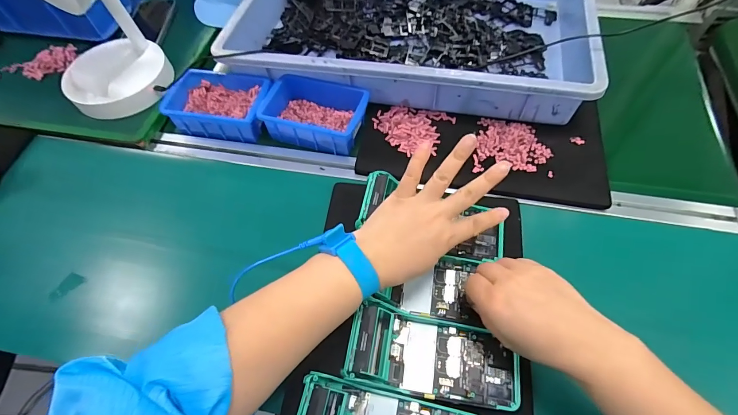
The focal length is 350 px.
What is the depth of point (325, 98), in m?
0.52
